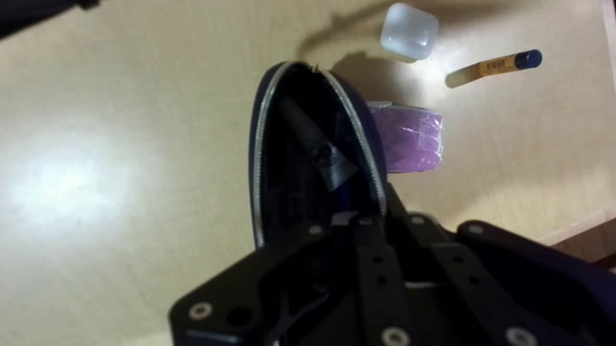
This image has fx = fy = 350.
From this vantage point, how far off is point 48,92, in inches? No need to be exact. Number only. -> 12
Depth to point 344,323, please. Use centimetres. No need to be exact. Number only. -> 8
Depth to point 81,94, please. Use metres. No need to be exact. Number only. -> 0.31
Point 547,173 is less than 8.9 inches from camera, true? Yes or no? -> no
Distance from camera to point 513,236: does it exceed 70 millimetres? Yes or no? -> yes
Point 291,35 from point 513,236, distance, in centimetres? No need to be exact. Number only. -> 27
